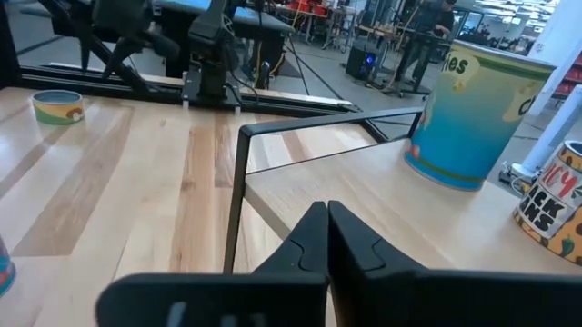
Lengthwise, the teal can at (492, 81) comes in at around 9.6 centimetres.
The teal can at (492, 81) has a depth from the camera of 18.4 centimetres.
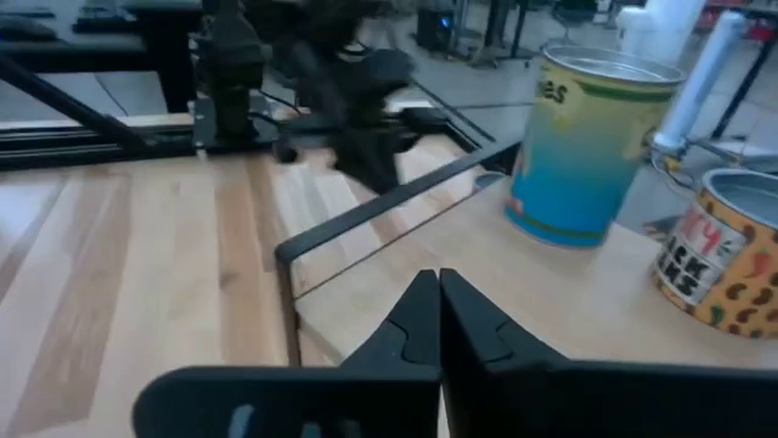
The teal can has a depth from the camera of 17.7 centimetres.
